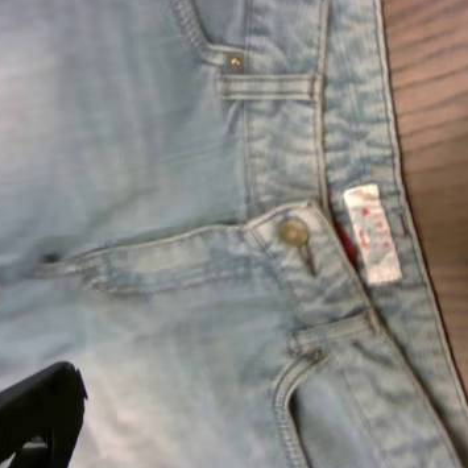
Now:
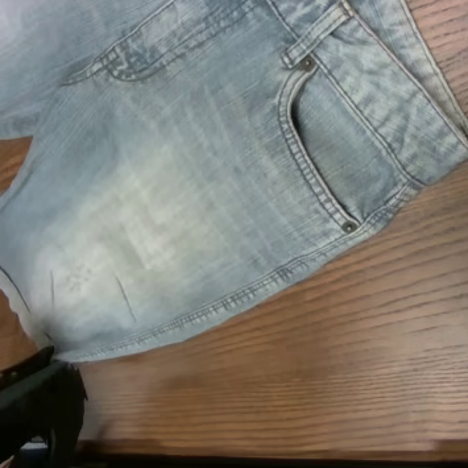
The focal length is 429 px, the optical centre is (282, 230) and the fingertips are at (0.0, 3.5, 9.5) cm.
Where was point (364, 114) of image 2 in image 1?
[374, 432]
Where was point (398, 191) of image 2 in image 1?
out of view
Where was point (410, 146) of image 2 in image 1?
out of view
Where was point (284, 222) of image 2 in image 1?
out of view
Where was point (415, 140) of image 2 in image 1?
out of view
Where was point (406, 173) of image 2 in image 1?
out of view
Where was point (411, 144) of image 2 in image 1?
out of view
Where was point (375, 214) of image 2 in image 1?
out of view
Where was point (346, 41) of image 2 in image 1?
[366, 353]
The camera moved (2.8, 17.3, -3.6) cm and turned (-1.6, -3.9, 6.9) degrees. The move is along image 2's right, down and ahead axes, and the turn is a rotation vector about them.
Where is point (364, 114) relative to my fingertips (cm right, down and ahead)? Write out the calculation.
In image 1: (374, 432)
Lens distortion: small
With the camera's turn undone = (374, 432) rotated by (1.6, 3.9, -6.9) degrees = (427, 407)
Shift in y = 407 - 114 = 293 px
Pixels from centre = 407 - 230 = 177 px
Depth = (focal length · move down - pixels from centre · move ahead) / shift = (429 · 17.3 - 177 · (-3.6)) / 293 = (7421.7 - (-637.2)) / 293 = 8058.9 / 293 = 27.5 cm
Right of the camera = (x - centre x) · depth / focal length = (364 - 282) · 27.5 / 429 = 5.3 cm
Down from the camera = (y - centre y) · depth / focal length = (114 - 230) · 27.5 / 429 = -7.4 cm
From the fingertips = (right, down, depth) - fingertips = (5.3, -7.4, 27.5) - (0.0, 3.5, 9.5) = (5.3, -10.9, 18.0) cm
Between the fingers? no
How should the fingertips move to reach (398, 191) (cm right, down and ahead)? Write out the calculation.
In image 1: out of view, so can't triangulate
Estimated depth ≈ 27.0 cm
Right of the camera = (x - centre x) · depth / focal length = (398 - 282) · 27.0 / 429 = 7.3 cm
Down from the camera = (y - centre y) · depth / focal length = (191 - 230) · 27.0 / 429 = -2.5 cm
From the fingertips = (right, down, depth) - fingertips = (7.3, -2.5, 27.0) - (0.0, 3.5, 9.5) = (7.3, -6.0, 17.5) cm
Between the fingers? no
